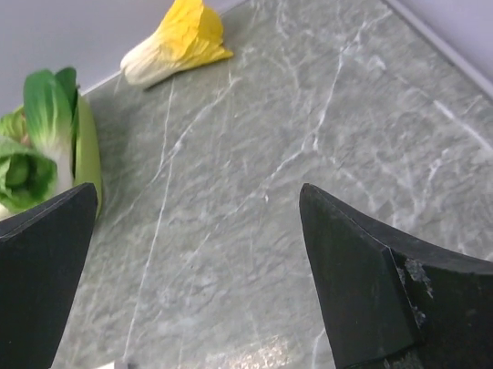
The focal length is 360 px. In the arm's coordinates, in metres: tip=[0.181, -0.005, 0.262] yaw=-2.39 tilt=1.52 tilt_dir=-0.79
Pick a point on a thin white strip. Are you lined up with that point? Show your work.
Thin white strip: at (473, 73)
Going straight down, the gripper lands at: (333, 315)
Error right in the image: about 0.203 m
Error up in the image: about 0.238 m
Image right, in the arm's axes = (cos(yaw), sin(yaw)) = (cos(-2.39), sin(-2.39)) = (-0.731, -0.683)
Image up, in the arm's axes = (-sin(yaw), cos(yaw)) = (0.683, -0.731)
Move = error right * image right + error up * image up = 0.203 * (-0.731, -0.683) + 0.238 * (0.683, -0.731) = (0.014, -0.313) m
Target = tip + move = (0.181, -0.005) + (0.014, -0.313) = (0.195, -0.318) m
Distance to move = sqrt(0.014^2 + (-0.313)^2) = 0.313 m
Lined up (within 0.02 m)? 0.313 >= 0.02, so no
